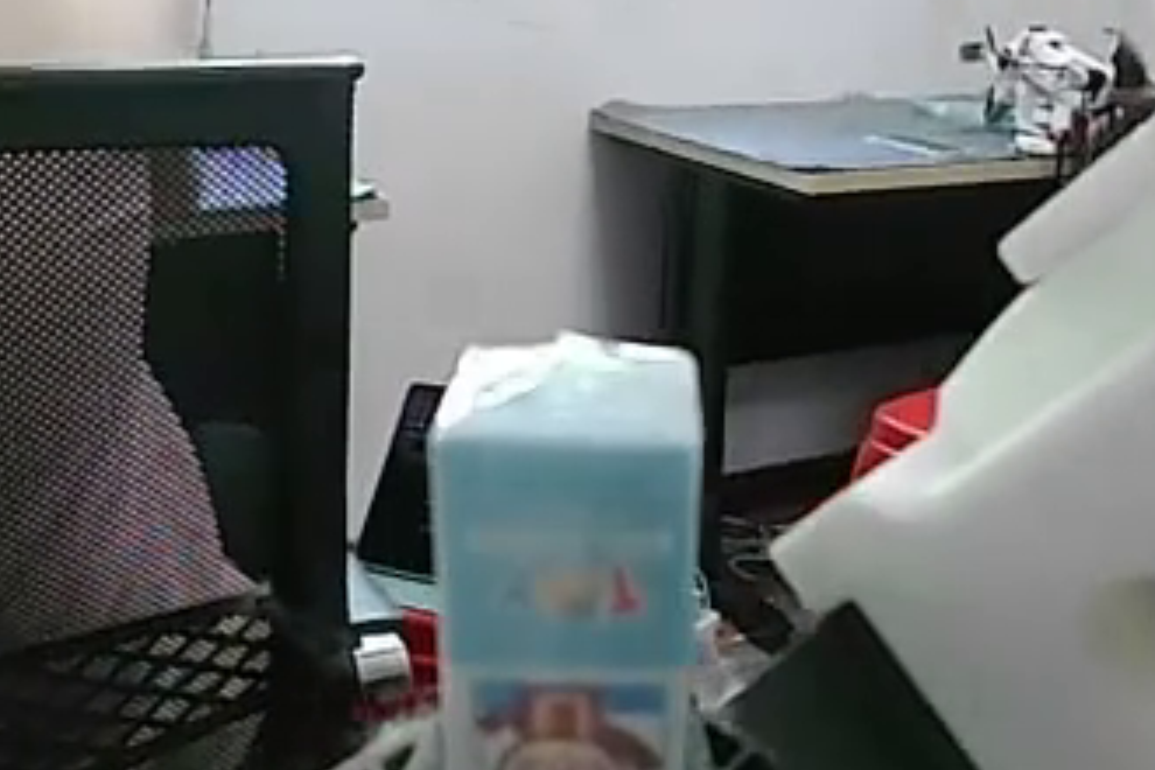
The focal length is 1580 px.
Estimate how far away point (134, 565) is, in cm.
73.0
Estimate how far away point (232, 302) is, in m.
0.670
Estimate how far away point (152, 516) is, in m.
0.729
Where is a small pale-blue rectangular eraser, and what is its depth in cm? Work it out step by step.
Position in the image: (568, 551)
Edges: (446, 745), (687, 745)
Size in the image = 687 − 446 = 241 px
True size ≈ 1.7 cm
Depth = focal length × true size ÷ size in the image = 1580 × 1.7 ÷ 241 = 11.1 cm
